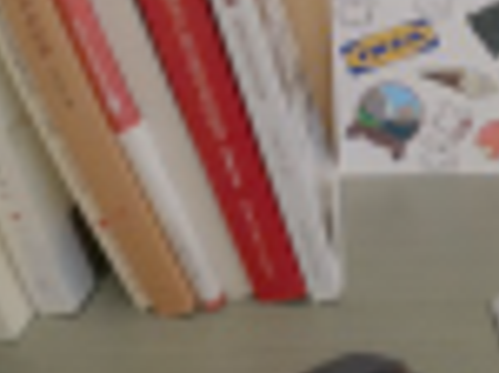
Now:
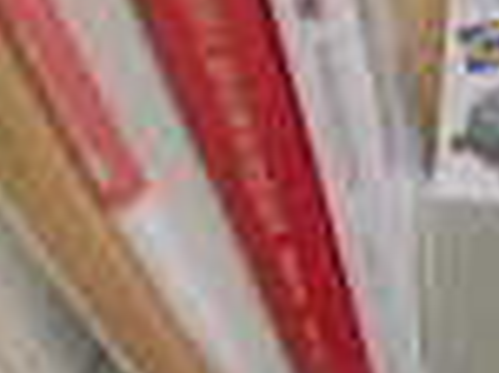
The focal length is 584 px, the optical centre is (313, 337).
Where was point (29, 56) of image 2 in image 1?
[79, 36]
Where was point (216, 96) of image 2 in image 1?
[183, 55]
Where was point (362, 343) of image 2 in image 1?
[282, 218]
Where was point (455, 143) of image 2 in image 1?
[349, 131]
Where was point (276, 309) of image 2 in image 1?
[222, 197]
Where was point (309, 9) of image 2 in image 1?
[229, 1]
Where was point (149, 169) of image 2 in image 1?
[143, 105]
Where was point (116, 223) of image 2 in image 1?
[122, 140]
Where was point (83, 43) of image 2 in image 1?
[108, 30]
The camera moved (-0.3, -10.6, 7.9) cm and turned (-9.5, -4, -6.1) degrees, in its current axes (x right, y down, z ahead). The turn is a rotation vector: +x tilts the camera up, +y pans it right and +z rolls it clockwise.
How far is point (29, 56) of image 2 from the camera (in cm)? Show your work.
In image 1: (79, 36)
Lens distortion: too large to triangulate
Depth ≈ 11.4 cm
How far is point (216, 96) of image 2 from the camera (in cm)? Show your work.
In image 1: (183, 55)
Lens distortion: too large to triangulate
Depth ≈ 12.7 cm
